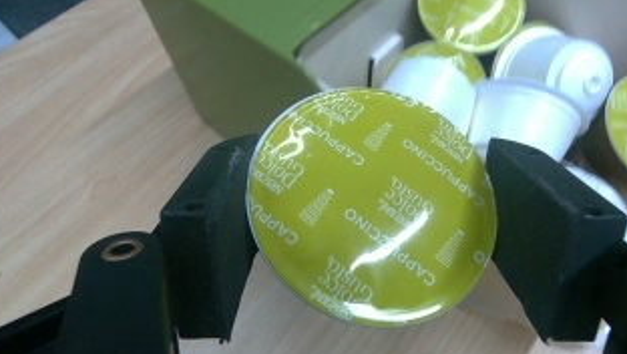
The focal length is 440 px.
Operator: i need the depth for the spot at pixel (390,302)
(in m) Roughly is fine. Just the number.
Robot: 0.07
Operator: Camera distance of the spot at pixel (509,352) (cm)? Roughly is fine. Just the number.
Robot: 21
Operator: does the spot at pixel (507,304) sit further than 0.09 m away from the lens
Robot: Yes.
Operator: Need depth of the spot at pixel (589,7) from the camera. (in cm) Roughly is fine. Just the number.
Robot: 19
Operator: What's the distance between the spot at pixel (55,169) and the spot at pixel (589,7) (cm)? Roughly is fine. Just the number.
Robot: 33
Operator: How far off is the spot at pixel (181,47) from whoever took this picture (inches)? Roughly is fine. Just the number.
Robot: 9
